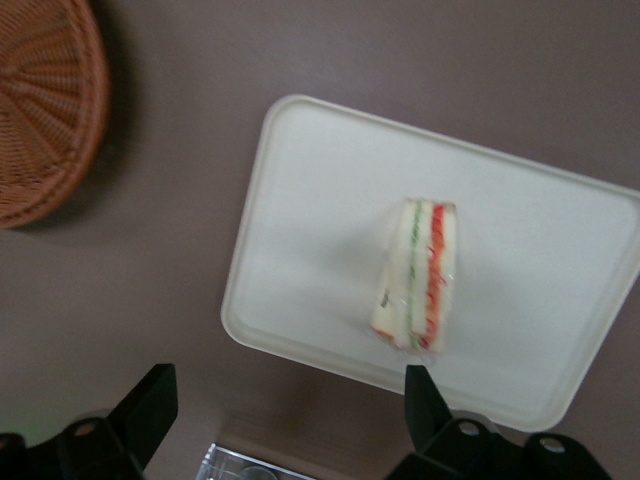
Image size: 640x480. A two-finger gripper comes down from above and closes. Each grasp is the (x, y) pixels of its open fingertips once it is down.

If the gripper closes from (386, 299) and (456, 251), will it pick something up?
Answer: No

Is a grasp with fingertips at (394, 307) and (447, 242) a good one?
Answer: No

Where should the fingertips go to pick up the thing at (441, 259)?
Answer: [[379, 265], [462, 286]]

